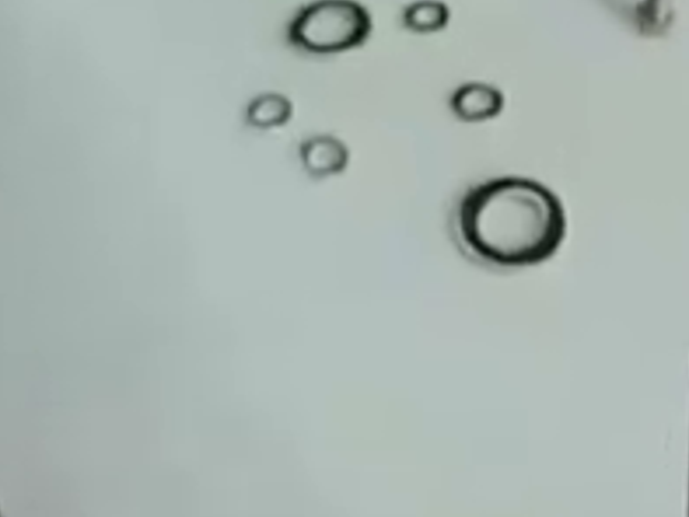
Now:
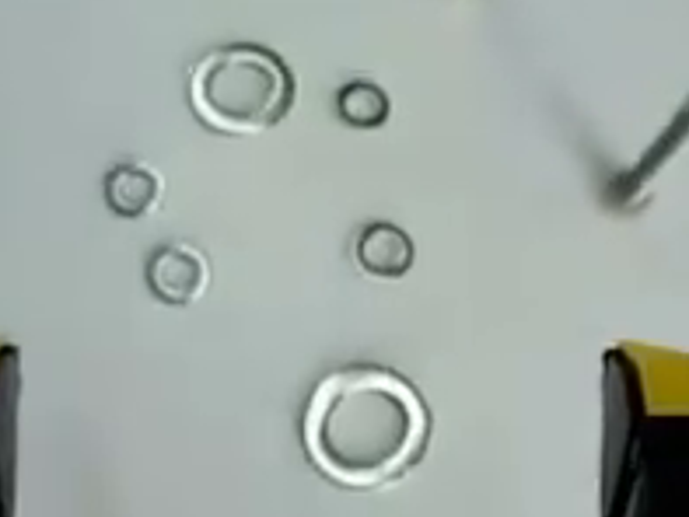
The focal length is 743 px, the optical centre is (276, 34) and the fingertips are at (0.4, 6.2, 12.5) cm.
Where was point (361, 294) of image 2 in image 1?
[471, 135]
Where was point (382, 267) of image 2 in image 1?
[480, 113]
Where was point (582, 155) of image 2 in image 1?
[609, 4]
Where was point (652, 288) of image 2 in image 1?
out of view
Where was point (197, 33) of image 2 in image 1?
[279, 2]
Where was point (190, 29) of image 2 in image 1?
[272, 1]
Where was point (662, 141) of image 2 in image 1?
out of view
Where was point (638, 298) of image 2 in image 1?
out of view
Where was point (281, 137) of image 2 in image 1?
[370, 51]
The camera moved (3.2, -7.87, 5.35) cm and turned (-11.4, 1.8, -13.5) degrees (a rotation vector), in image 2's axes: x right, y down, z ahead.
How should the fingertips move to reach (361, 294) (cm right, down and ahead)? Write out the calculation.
Match in image 1: (471, 135)
Lens distortion: small
Corrected for the turn = (471, 135) rotated by (11.4, -1.8, 13.5) degrees = (433, 27)
Shift in y = 27 − 294 = -267 px
Pixels from centre = 27 − 34 = -7 px
Depth = (focal length × move down − pixels from centre × move ahead) ÷ shift = (743 × (-7.87) − (-7) × 5.35) ÷ (-267) = (-5847.41 − (-37.45)) ÷ (-267) = -5809.96 ÷ (-267) = 21.8 cm
Right of the camera ≈ 2.6 cm
Down from the camera ≈ 8.0 cm
From the fingertips = (right, down, depth) − fingertips = (2.6, 8.0, 21.8) − (0.4, 6.2, 12.5) = (2.2, 1.8, 9.3) cm
Between the fingers? no
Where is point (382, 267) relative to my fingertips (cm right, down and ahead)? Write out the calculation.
Match in image 1: (480, 113)
Lens distortion: small
Corrected for the turn = (480, 113) rotated by (11.4, -1.8, 13.5) degrees = (447, 8)
Shift in y = 8 − 267 = -259 px
Pixels from centre = 8 − 34 = -26 px
Depth = (focal length × move down − pixels from centre × move ahead) ÷ shift = (743 × (-7.87) − (-26) × 5.35) ÷ (-259) = (-5847.41 − (-139.1)) ÷ (-259) = -5708.31 ÷ (-259) = 22.0 cm
Right of the camera ≈ 3.3 cm
Down from the camera ≈ 7.2 cm
From the fingertips = (right, down, depth) − fingertips = (3.3, 7.2, 22.0) − (0.4, 6.2, 12.5) = (2.9, 1.0, 9.5) cm
Between the fingers? no
